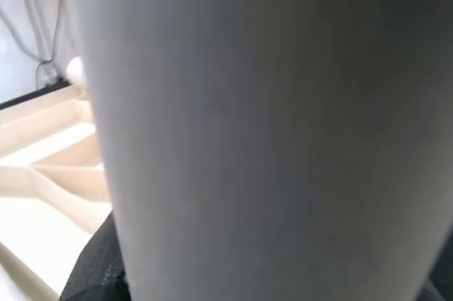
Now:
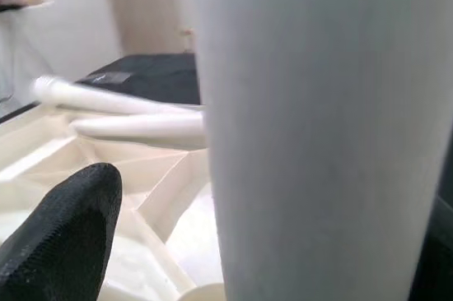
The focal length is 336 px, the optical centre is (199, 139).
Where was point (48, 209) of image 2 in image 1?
on the gripper
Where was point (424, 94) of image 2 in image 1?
out of view
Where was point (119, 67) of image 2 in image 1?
hidden
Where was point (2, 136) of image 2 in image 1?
[26, 121]
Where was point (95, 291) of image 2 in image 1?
on the gripper
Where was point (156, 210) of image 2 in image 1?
hidden
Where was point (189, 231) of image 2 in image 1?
hidden
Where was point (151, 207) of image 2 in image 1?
hidden
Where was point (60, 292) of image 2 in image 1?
on the gripper
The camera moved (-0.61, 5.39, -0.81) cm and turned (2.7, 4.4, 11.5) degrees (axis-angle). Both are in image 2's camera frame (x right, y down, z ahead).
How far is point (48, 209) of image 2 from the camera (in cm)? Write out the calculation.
Same point in image 1: it moves with the camera, so can't triangulate
Depth ≈ 7.0 cm
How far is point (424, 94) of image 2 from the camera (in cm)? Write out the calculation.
Same point in image 1: out of view, so can't triangulate
Depth ≈ 4.4 cm
